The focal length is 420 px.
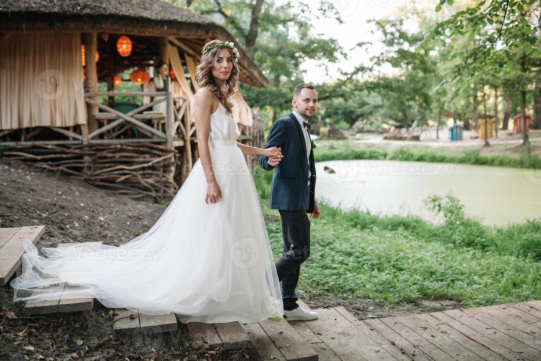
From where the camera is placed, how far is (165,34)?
7.56m

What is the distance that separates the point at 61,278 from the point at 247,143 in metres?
11.3

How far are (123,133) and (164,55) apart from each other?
1.83 m

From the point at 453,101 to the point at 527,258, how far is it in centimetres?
1481

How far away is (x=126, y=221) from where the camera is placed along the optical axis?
19.0ft

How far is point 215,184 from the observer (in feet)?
8.64

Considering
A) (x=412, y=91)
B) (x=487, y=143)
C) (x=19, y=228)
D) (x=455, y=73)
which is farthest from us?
(x=487, y=143)

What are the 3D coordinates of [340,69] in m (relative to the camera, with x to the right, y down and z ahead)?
(2.58, -4.10, 15.44)

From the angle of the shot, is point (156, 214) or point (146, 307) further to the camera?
point (156, 214)

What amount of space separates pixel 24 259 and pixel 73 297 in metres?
0.66

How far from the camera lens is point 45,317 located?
93.3 inches

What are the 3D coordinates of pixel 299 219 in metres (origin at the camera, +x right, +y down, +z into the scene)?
(0.21, 0.28, 2.99)

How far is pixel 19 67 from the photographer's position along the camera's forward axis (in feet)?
24.4

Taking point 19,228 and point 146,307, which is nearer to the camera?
point 146,307

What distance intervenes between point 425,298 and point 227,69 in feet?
10.4

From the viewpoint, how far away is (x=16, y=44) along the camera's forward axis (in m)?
7.43

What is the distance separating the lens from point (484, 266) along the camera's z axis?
524 cm

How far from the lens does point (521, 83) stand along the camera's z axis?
14844mm

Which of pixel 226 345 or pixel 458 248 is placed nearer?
pixel 226 345

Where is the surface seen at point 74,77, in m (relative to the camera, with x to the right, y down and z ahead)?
(-3.56, -1.88, 7.58)

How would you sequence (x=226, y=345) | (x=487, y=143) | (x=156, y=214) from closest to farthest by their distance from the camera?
(x=226, y=345) < (x=156, y=214) < (x=487, y=143)

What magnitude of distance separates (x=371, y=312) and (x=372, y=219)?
161 inches

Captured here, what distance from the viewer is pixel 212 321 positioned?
99.3 inches
